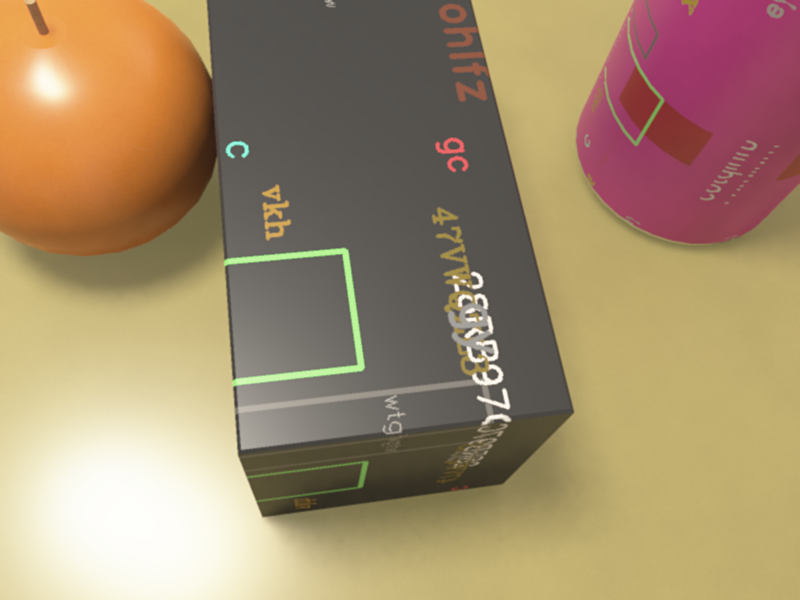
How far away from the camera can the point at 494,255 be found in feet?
0.58

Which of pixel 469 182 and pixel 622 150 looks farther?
pixel 622 150

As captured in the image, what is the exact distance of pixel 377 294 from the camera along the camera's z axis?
6.69 inches

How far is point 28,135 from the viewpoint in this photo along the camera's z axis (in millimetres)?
190

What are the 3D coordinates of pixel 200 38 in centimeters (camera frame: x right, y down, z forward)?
(-7.3, -9.6, 28.8)

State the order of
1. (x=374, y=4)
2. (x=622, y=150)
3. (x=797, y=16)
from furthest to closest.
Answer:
(x=622, y=150), (x=374, y=4), (x=797, y=16)

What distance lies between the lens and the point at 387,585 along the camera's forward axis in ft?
0.70

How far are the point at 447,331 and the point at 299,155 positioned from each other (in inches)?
2.15

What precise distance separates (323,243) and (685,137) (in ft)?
0.38

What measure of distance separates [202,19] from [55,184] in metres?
0.12

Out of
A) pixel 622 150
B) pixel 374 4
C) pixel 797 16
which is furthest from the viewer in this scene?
pixel 622 150

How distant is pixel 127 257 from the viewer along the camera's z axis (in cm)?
24.8

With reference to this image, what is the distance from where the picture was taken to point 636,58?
0.739ft

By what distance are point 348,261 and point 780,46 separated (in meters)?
0.11

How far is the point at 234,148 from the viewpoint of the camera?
182mm

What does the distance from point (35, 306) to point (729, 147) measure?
0.681 feet

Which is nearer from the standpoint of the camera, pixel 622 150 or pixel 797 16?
pixel 797 16

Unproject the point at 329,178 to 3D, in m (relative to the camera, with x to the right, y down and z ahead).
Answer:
(-0.016, -0.028, 0.181)

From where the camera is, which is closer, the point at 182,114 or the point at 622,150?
the point at 182,114

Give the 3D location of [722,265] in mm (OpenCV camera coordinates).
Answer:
(109, -12, 267)

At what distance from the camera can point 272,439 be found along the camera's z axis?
155 mm

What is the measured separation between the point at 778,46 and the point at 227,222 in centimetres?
13.5

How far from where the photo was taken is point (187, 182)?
0.22 metres
